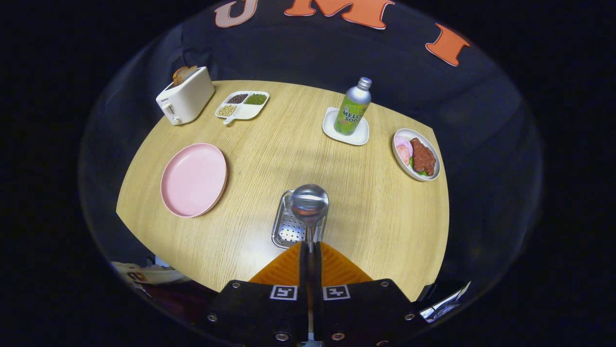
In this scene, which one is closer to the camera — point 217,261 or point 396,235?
point 217,261

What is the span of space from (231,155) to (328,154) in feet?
0.827

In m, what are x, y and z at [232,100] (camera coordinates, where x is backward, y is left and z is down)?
(-0.460, 0.266, -0.299)

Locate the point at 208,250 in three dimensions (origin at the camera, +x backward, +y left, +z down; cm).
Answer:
(-26.4, 22.5, 19.5)

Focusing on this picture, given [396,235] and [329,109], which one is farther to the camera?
[329,109]

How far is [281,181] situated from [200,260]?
300 mm

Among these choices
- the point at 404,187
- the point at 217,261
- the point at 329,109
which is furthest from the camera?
the point at 329,109

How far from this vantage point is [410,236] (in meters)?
0.311

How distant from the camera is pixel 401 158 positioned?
398mm

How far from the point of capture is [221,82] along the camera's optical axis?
21.70 inches

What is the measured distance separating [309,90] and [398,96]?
15.22 inches

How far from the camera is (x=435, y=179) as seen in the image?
397 mm

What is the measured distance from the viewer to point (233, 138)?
403mm

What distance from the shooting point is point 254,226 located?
0.305m

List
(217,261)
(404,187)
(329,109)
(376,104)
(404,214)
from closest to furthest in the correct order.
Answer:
1. (217,261)
2. (404,214)
3. (404,187)
4. (329,109)
5. (376,104)

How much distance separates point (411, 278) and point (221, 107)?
0.816 meters

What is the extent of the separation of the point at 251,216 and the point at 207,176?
0.159m

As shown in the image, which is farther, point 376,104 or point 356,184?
point 376,104

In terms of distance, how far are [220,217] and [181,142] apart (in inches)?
12.76

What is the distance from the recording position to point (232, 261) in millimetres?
261

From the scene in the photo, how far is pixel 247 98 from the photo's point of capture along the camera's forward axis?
46.7cm

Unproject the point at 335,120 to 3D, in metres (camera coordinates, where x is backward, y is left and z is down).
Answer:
(-0.455, -0.082, -0.185)

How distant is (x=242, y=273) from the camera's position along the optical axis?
0.251 meters
